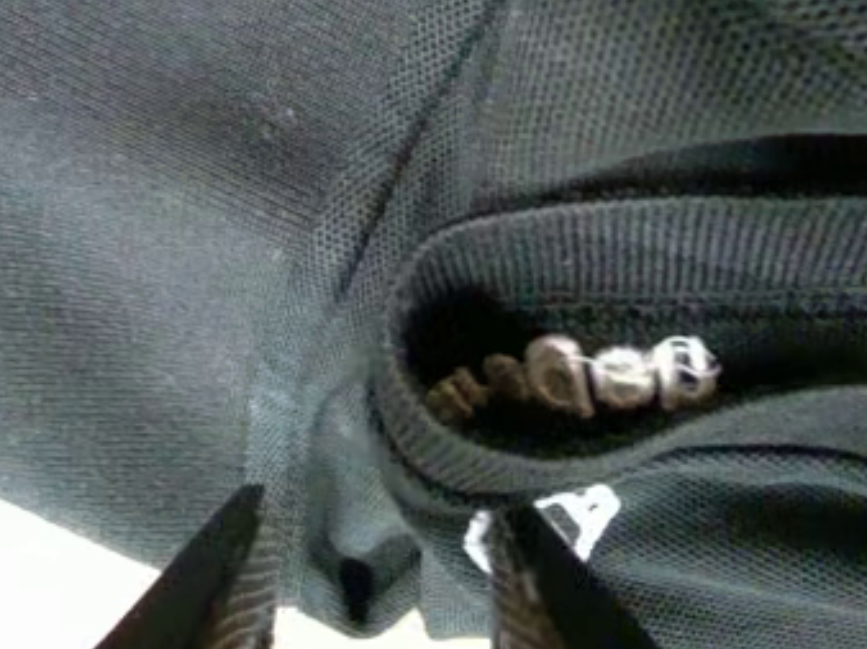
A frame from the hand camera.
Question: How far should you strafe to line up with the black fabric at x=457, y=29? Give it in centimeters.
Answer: Right 0.8 cm

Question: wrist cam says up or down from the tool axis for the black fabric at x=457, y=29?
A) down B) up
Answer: B

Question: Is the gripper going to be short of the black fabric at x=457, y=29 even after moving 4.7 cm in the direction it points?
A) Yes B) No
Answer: B

